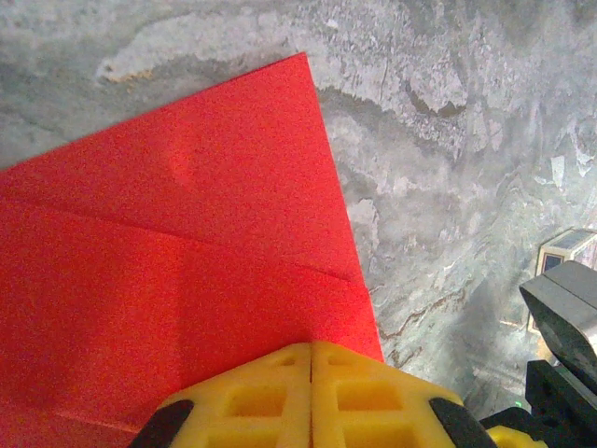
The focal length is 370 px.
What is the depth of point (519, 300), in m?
0.221
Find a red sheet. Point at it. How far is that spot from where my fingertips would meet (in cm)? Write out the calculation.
Where the fingertips would meet: pixel (308, 362), depth ≈ 9.3 cm
Red sheet: pixel (179, 246), depth ≈ 6.5 cm
Forward = object depth - fingertip depth = 6.5 - 9.3 = -2.8 cm
Right of the fingertips ≈ -2.3 cm
Down from the fingertips ≈ -3.1 cm
Total distance = √(forward² + right² + down²) = √((-2.8)² + (-2.3)² + (-3.1)²) = 4.8 cm
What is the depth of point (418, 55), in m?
0.107
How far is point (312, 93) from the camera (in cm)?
7.9
